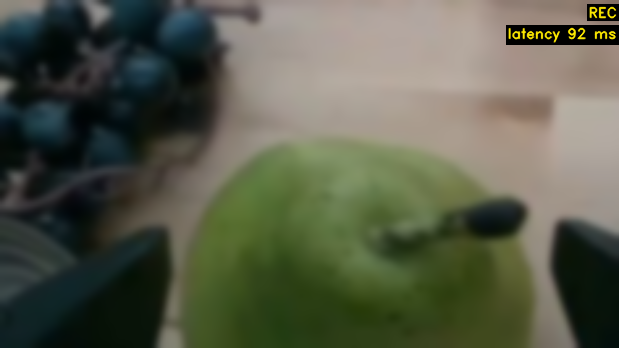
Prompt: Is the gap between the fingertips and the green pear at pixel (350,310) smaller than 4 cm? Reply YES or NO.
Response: YES

